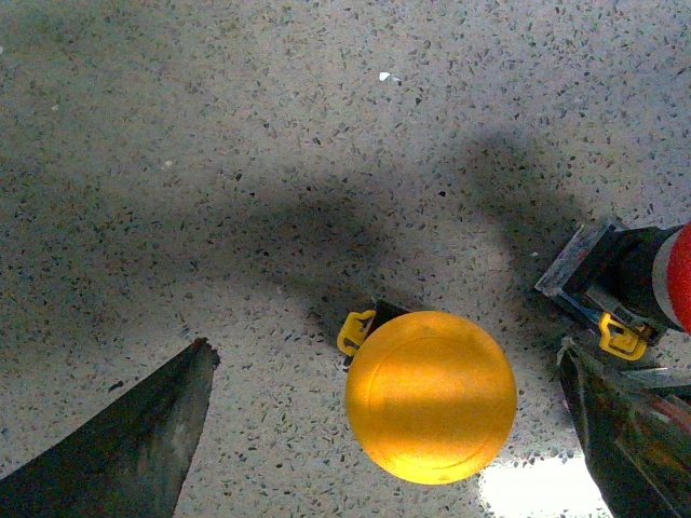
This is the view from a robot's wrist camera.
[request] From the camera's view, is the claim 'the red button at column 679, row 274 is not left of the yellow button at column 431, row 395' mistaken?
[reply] no
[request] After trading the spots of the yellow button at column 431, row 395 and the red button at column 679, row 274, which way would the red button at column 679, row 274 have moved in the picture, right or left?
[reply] left
